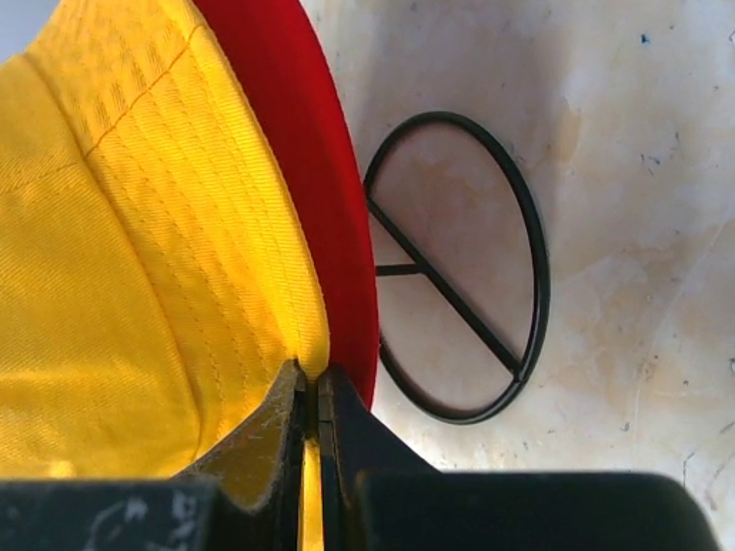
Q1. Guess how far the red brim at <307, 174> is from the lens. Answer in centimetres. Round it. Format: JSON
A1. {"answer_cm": 14}

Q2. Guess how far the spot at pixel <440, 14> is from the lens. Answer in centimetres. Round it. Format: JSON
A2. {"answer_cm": 24}

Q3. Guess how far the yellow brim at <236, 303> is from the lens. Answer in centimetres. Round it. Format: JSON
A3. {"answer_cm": 16}

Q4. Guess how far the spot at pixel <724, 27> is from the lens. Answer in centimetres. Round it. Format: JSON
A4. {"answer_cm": 15}

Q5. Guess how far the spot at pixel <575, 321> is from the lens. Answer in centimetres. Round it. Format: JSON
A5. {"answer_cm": 20}

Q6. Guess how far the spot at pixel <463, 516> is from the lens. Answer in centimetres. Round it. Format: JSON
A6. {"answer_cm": 3}

